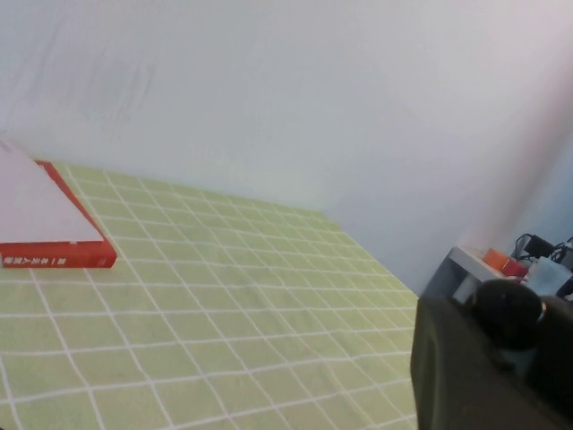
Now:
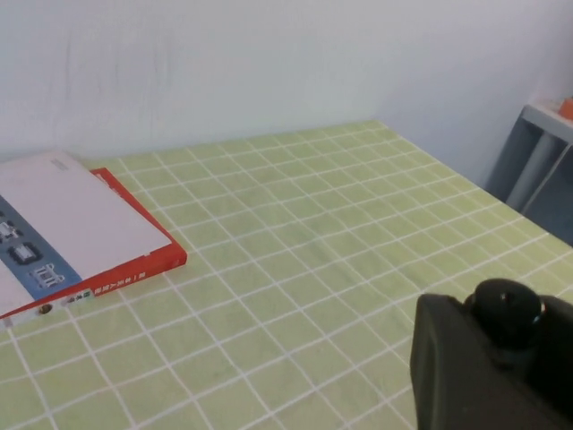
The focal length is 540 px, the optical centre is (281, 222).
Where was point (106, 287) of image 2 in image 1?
[18, 259]
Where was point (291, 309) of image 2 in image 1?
[215, 337]
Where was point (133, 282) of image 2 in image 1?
[50, 267]
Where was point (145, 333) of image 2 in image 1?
[49, 315]
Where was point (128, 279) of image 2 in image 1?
[45, 260]
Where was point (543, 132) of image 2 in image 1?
[467, 274]
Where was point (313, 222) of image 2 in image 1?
[252, 272]
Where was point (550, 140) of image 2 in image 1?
[472, 282]
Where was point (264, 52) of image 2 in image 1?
[237, 110]
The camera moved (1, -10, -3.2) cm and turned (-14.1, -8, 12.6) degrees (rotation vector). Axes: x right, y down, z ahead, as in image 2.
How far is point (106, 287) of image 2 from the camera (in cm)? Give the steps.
In image 1: (18, 259)
Lens distortion: small
Corrected for the turn = (18, 259) rotated by (14.1, 8, -12.6) degrees = (105, 174)
Shift in y = 174 - 287 = -113 px
Pixels from centre = 174 - 222 = -48 px
Depth = (focal length * move down - pixels from centre * move ahead) / shift = (540 * (-10) - (-48) * (-3.2)) / (-113) = (-5400 - 153.6) / (-113) = -5553.6 / (-113) = 49.1 cm
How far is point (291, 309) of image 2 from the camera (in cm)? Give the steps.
In image 1: (215, 337)
Lens distortion: small
Corrected for the turn = (215, 337) rotated by (14.1, 8, -12.6) degrees = (303, 206)
Shift in y = 206 - 309 = -103 px
Pixels from centre = 206 - 222 = -16 px
Depth = (focal length * move down - pixels from centre * move ahead) / shift = (540 * (-10) - (-16) * (-3.2)) / (-103) = (-5400 - 51.2) / (-103) = -5451.2 / (-103) = 52.9 cm
